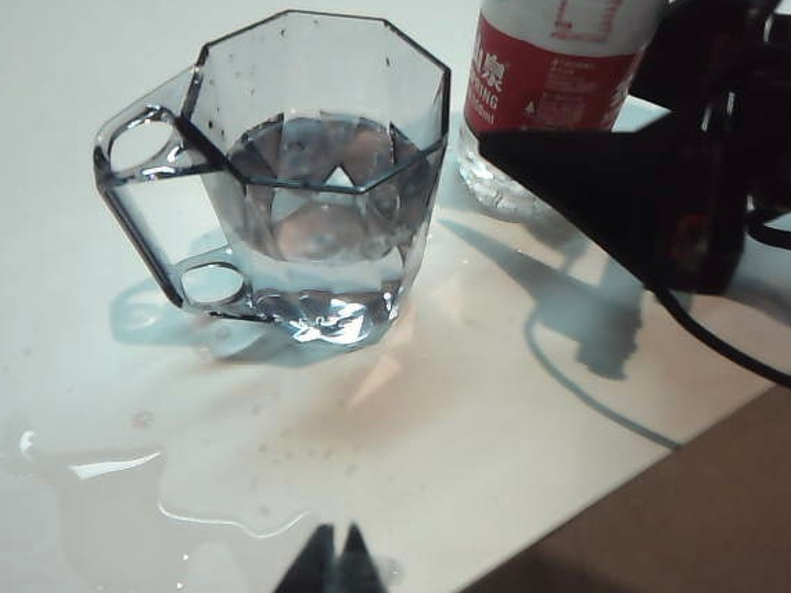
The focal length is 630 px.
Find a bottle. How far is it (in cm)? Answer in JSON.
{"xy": [564, 29], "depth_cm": 21.7}
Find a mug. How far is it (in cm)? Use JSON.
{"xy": [309, 117], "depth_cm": 22.9}
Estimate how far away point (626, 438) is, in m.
0.241
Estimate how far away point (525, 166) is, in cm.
24.6
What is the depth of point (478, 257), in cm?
28.4
